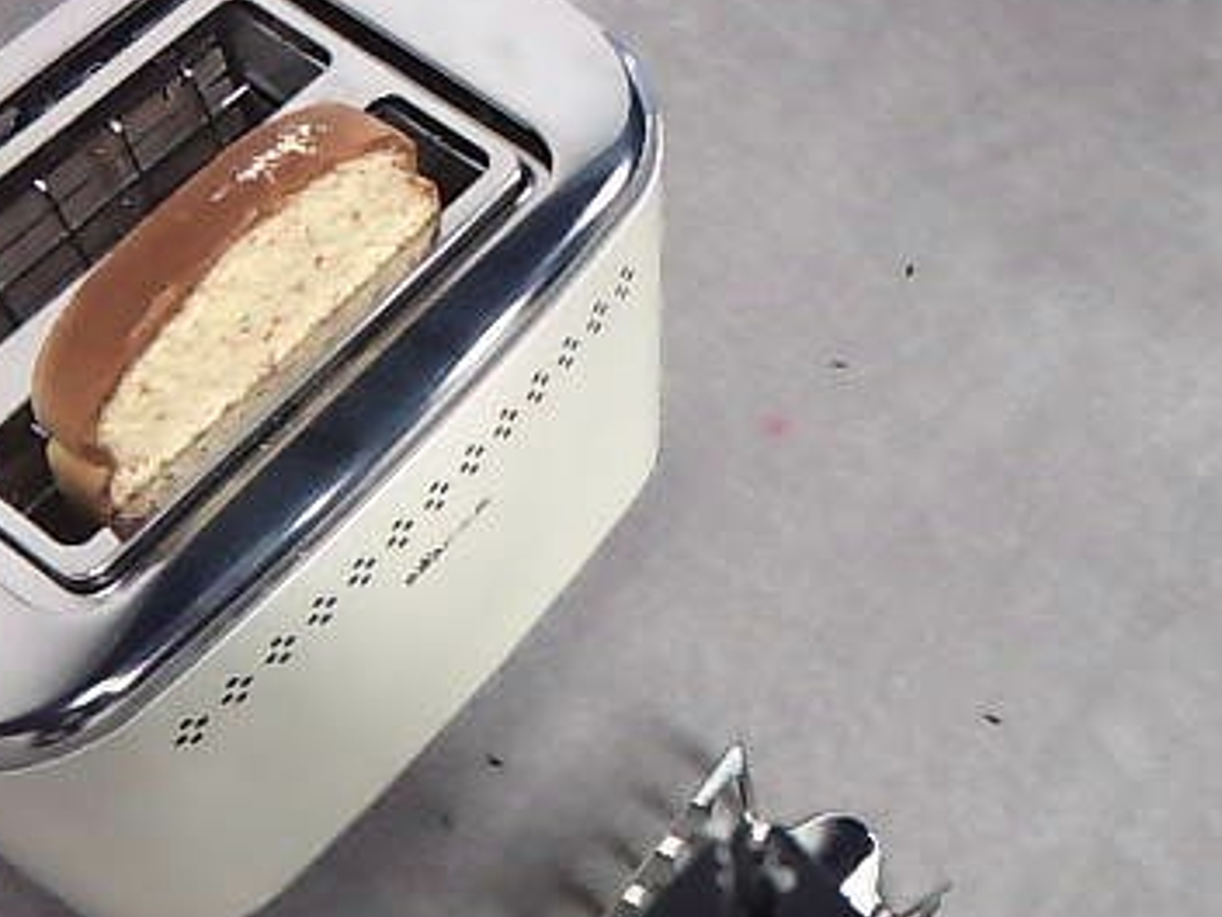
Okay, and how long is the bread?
About 103 millimeters
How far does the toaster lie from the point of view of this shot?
About 350 millimeters
